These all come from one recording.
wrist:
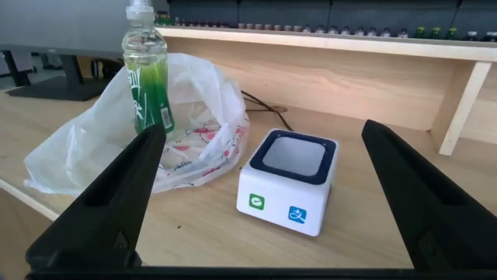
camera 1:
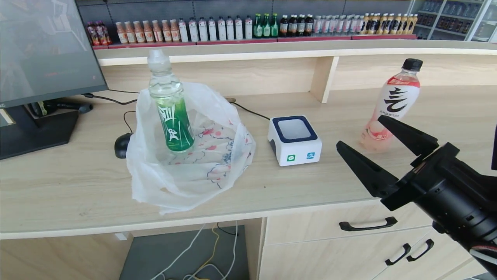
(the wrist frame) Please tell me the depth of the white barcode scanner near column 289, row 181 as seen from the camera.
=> ~27.4 cm
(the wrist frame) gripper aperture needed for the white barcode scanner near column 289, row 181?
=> ~9.7 cm
